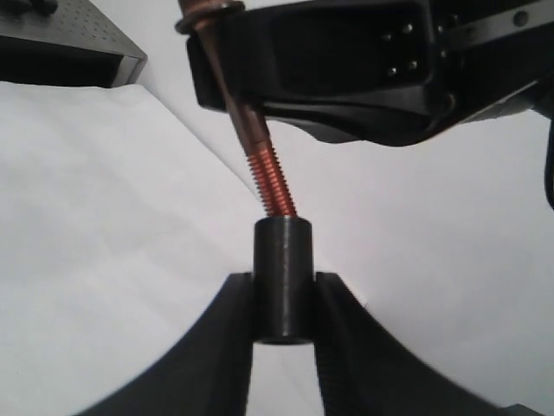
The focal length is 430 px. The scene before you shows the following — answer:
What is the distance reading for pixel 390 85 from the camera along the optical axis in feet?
0.40

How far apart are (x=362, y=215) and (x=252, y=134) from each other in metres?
0.62

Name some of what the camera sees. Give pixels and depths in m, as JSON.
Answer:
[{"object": "copper bolt", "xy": [253, 138], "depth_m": 0.119}, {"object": "black sleeve", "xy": [284, 261], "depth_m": 0.114}]

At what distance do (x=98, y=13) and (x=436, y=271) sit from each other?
0.79m

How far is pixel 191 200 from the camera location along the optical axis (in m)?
0.68

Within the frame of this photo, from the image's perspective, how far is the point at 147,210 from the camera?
59.0 cm

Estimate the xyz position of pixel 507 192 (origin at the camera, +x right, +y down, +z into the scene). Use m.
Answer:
(0.327, 0.004, 0.613)

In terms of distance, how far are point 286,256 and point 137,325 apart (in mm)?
377

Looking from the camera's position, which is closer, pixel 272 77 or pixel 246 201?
pixel 272 77

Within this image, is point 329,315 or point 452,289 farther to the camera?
point 452,289

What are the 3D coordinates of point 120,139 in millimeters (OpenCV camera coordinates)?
(-249, -80, 682)

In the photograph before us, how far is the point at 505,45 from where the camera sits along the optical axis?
0.379ft

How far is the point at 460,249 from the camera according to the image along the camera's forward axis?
65.7cm

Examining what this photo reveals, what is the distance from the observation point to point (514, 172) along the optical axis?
0.60 meters

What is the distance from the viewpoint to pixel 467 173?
63.1cm

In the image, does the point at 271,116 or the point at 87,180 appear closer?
the point at 271,116

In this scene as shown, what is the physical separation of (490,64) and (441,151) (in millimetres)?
556

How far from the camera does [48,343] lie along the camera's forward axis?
37.2cm
